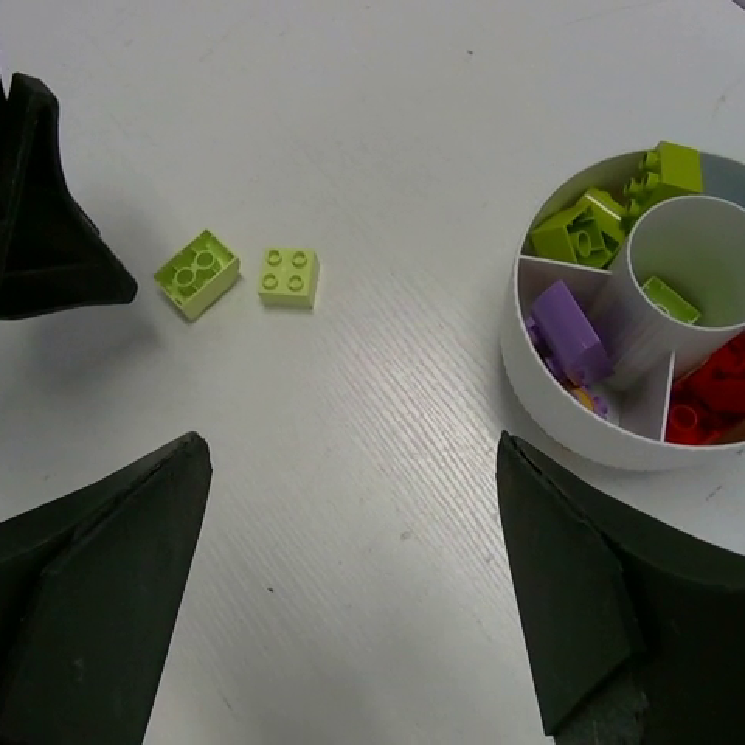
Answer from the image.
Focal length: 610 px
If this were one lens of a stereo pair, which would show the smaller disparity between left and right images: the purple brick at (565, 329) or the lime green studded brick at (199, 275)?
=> the lime green studded brick
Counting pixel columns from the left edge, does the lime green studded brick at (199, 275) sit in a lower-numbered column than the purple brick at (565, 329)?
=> yes
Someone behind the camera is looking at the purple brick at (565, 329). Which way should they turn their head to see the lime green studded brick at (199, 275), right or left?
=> left
